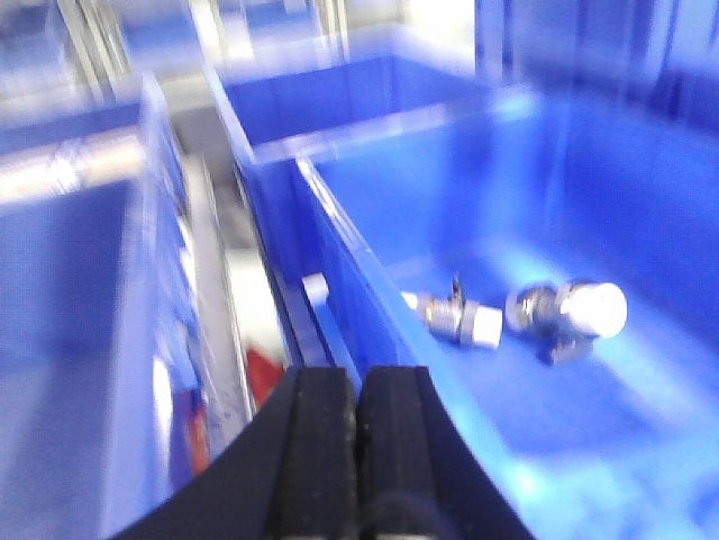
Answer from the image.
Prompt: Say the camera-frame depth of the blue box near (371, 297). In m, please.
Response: 0.341 metres

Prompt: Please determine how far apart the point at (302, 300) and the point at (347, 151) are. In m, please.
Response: 0.164 metres

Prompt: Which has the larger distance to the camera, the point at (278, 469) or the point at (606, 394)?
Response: the point at (606, 394)

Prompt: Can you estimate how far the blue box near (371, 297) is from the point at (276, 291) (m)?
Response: 0.277 metres

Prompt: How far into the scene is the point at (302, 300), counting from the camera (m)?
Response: 0.584 metres

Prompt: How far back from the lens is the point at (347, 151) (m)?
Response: 0.539 metres

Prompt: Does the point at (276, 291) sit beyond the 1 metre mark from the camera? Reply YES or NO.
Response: NO

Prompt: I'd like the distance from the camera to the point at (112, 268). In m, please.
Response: 0.520 metres

